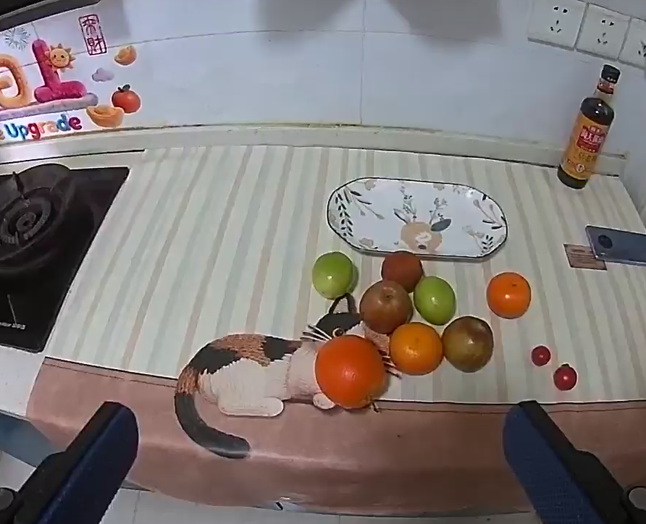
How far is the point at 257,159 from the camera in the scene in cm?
77.9

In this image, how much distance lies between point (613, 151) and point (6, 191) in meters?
1.197

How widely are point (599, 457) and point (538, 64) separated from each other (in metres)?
0.600

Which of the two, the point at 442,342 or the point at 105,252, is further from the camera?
the point at 105,252

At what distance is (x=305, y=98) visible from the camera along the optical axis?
2.400 feet

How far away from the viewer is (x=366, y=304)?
529 mm

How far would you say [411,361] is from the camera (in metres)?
0.489

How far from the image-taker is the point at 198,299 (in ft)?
1.935

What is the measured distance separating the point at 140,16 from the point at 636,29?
0.819 meters

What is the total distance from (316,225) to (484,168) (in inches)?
13.19

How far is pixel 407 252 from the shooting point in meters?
0.576

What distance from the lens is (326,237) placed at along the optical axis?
65.8cm

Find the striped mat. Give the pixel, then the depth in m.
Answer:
(208,216), 0.692 m

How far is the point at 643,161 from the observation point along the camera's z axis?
72.0 centimetres

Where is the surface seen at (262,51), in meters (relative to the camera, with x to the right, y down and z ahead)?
(-0.098, -0.345, 0.662)

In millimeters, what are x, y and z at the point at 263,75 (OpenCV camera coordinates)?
(-99, -316, 700)

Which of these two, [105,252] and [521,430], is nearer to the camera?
[521,430]
